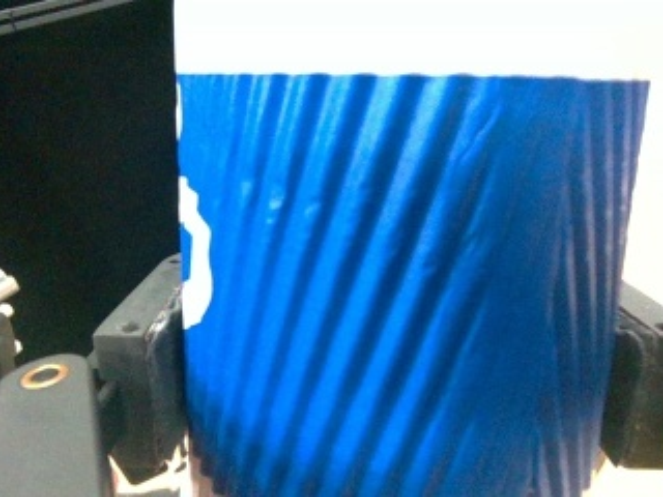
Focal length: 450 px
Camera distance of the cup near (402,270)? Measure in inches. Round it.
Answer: 2 inches
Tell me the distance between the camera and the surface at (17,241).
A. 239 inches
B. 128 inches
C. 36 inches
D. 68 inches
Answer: C
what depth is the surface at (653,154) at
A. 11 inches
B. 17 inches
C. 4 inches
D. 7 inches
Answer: B
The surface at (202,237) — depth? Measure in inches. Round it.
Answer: 2 inches
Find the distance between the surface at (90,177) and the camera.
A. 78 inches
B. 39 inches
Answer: B
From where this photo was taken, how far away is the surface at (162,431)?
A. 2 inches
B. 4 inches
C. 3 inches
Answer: C
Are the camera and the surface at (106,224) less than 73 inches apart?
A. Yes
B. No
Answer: A
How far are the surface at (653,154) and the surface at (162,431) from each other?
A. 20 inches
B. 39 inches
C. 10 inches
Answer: A
